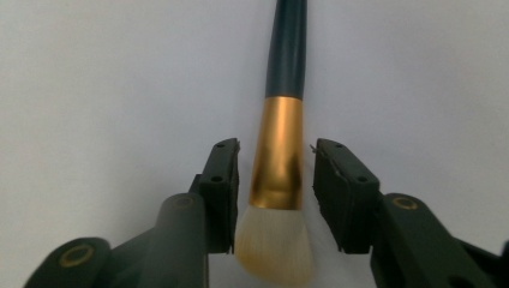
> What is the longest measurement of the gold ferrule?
1.8 inches.
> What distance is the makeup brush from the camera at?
3.9 inches.
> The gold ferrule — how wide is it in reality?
0.7 inches.
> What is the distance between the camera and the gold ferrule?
4.2 inches.
